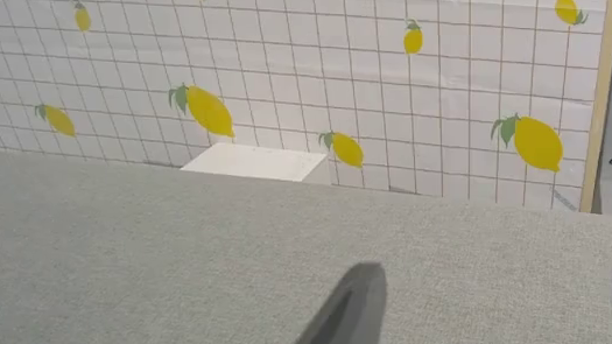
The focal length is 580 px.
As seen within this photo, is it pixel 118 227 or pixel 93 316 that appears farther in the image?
pixel 118 227

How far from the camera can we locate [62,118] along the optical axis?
1.279 m

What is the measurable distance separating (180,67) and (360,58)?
13.00 inches

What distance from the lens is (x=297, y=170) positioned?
1009mm

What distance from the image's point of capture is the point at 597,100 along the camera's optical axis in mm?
799

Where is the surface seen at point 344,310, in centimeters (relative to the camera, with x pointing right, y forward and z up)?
(0.6, 9.8, -2.3)

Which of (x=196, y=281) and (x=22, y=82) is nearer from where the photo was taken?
(x=196, y=281)

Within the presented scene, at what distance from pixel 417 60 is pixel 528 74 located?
0.173 metres

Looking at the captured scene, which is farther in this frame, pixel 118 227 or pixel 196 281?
pixel 118 227

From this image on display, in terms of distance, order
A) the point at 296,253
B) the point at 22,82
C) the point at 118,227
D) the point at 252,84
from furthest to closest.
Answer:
1. the point at 22,82
2. the point at 252,84
3. the point at 118,227
4. the point at 296,253

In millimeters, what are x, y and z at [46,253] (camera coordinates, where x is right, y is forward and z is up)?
(-163, 432, -55)

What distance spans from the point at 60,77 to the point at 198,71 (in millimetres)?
292

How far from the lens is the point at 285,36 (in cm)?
98.6

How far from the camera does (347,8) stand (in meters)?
0.918

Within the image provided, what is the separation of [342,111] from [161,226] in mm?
592

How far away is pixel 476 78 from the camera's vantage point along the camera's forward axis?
873 mm

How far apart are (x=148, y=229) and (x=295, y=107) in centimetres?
61.7

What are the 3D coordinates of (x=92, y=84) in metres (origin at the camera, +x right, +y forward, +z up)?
(-0.367, 1.204, 0.153)

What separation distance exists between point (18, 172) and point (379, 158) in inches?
22.16

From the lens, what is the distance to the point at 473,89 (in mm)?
881

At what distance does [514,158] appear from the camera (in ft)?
2.954

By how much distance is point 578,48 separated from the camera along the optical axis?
2.572 ft

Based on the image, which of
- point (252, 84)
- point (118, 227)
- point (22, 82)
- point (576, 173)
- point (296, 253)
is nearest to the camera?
point (296, 253)
